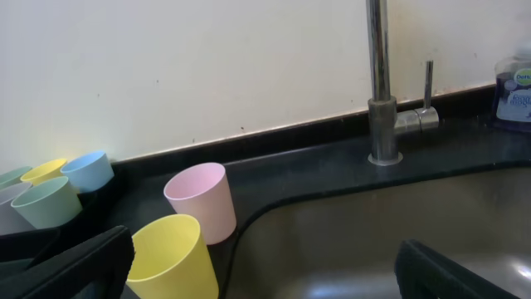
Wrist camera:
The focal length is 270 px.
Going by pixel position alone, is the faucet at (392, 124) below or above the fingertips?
Above
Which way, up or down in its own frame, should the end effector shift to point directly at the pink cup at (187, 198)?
Down
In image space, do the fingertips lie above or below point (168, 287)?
Above
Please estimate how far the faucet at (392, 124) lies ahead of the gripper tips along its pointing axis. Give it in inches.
About 10.8 in
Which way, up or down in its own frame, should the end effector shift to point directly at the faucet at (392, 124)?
Down
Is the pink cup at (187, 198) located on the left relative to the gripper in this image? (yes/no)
Yes
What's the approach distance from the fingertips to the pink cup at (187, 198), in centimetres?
About 16.4 cm
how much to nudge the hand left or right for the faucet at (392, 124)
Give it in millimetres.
Right: 167 mm
